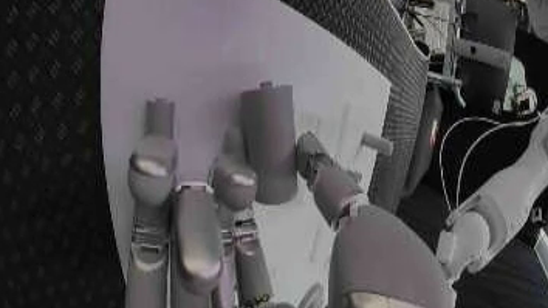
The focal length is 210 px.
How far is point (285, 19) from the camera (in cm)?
14.0
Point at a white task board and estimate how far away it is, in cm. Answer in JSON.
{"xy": [194, 34], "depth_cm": 10.1}
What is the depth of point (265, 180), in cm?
13.6
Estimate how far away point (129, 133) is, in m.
0.09
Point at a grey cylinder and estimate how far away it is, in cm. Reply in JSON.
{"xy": [268, 127], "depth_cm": 12.4}
